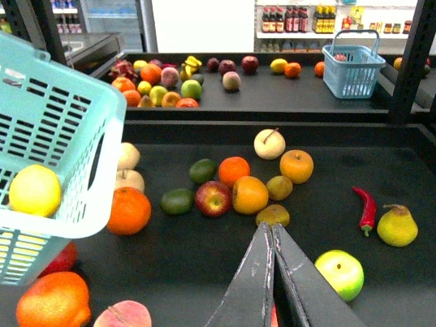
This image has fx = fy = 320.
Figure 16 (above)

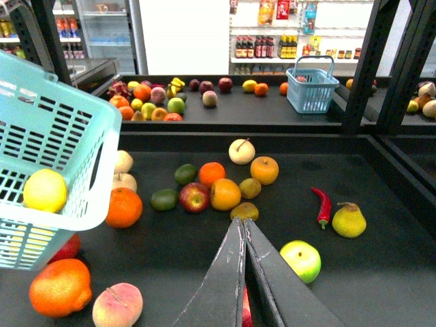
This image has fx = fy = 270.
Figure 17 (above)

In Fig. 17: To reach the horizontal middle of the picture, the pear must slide left.
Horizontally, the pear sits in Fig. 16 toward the right.
